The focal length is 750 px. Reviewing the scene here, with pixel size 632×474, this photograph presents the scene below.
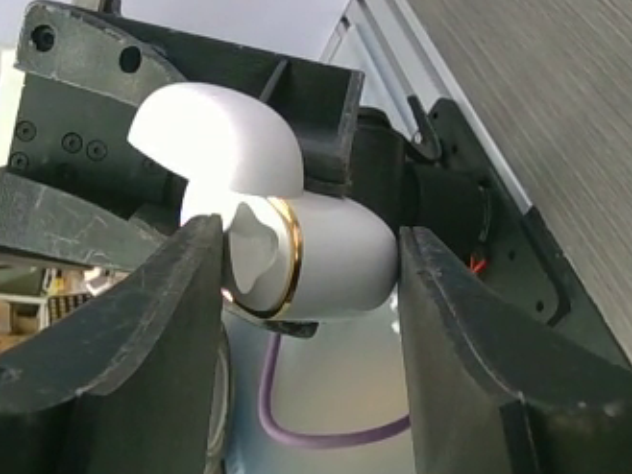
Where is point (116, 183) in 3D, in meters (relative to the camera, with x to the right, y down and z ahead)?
(-0.061, -0.017, 0.229)

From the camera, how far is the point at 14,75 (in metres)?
0.231

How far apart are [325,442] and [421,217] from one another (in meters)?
0.138

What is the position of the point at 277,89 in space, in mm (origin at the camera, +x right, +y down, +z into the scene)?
(-11, -41, 206)

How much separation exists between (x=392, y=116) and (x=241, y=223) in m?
0.501

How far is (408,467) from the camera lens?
0.544 meters

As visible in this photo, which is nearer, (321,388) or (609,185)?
(609,185)

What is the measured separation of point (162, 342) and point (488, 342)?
0.121ft

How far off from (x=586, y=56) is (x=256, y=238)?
1.186 feet

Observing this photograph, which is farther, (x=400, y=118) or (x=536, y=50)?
(x=400, y=118)

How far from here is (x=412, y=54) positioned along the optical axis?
1.985 ft

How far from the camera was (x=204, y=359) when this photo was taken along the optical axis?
0.116 metres

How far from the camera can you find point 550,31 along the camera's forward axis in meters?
0.466

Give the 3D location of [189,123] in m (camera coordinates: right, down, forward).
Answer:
(-0.025, -0.022, 0.147)

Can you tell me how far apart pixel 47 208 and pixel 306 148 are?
3.80 inches

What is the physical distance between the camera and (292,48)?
0.751 m

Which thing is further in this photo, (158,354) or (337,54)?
(337,54)

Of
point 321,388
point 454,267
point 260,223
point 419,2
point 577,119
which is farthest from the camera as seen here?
point 321,388

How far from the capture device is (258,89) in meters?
0.208

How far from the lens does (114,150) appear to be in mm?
227

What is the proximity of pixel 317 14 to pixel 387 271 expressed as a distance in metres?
0.623

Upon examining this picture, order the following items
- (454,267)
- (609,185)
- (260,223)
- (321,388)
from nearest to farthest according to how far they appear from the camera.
1. (454,267)
2. (260,223)
3. (609,185)
4. (321,388)

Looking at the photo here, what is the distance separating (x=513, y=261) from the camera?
0.462 metres
